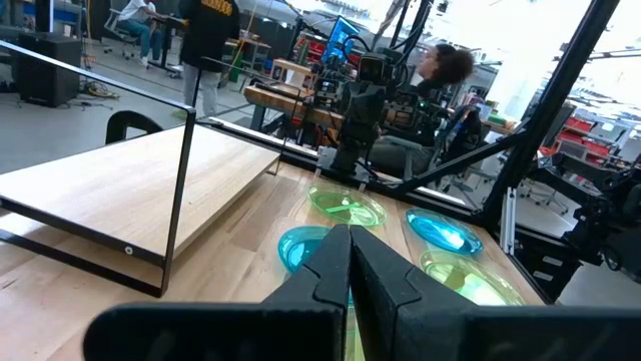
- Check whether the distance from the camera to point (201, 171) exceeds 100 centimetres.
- no
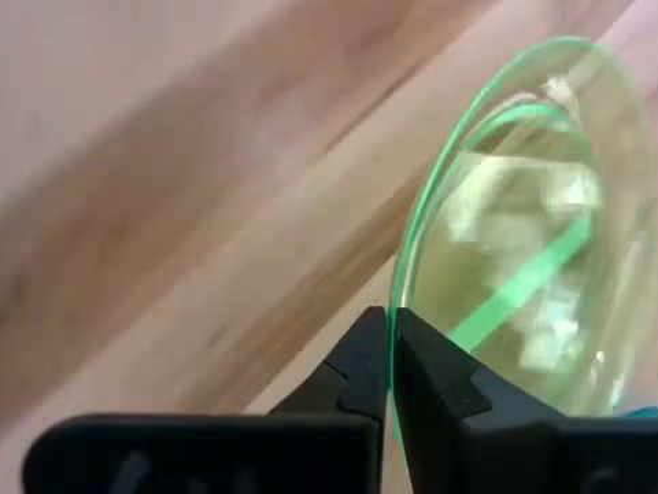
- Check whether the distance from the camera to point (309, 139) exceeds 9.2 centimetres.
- yes
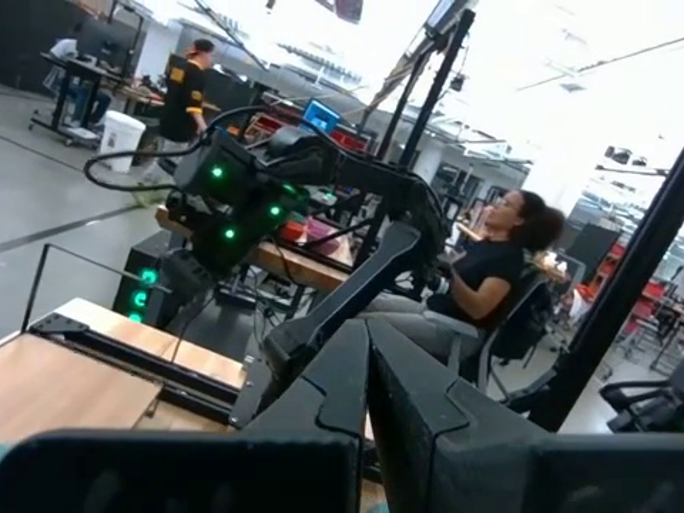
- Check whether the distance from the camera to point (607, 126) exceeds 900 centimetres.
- no
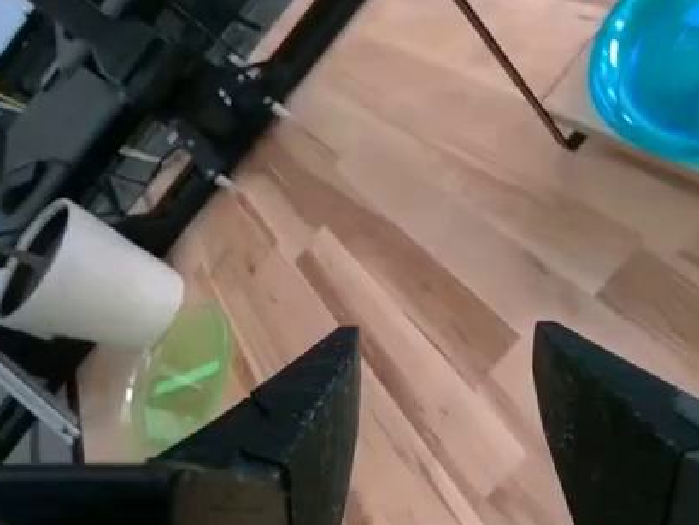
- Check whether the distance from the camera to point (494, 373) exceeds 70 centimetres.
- no
